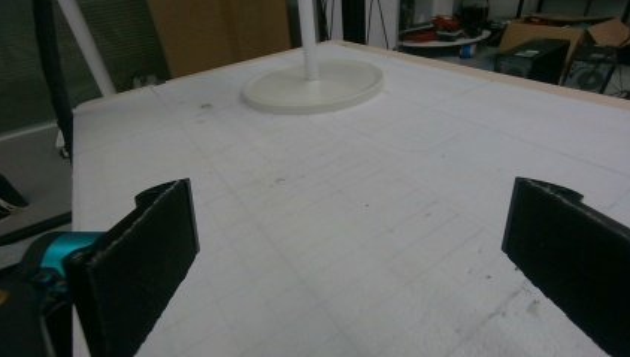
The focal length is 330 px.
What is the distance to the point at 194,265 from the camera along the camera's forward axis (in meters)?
0.215

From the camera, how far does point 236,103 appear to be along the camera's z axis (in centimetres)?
46.1

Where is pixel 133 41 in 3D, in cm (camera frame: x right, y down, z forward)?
(-118.3, -89.7, 210.0)

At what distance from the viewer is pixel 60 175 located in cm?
169.6

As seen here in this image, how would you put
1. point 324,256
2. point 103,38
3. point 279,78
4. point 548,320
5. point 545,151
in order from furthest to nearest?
point 103,38
point 279,78
point 545,151
point 324,256
point 548,320

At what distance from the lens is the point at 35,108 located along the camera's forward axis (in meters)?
2.208

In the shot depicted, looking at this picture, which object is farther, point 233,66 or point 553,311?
point 233,66

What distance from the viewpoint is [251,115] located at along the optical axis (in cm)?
42.1

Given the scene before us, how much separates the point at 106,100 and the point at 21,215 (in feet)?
4.322

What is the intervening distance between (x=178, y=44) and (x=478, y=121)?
182.0 cm

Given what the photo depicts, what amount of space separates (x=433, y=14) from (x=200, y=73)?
2.749 m

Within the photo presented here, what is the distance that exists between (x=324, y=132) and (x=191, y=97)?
263mm

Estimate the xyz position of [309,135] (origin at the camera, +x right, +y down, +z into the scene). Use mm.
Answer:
(-6, -48, 358)

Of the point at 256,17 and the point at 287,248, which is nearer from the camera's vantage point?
the point at 287,248

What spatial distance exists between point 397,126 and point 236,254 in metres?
0.224

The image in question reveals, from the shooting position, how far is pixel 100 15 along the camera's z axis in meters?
1.977

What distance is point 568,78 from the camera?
4.551 ft

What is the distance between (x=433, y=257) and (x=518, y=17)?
3365 millimetres

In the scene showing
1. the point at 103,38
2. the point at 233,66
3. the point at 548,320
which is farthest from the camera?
the point at 103,38

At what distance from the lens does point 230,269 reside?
0.686ft

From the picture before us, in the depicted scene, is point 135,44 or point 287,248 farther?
point 135,44

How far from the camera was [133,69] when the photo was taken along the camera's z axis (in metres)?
2.170

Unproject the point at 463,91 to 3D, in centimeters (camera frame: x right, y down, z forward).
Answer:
(19.2, -11.2, 41.7)
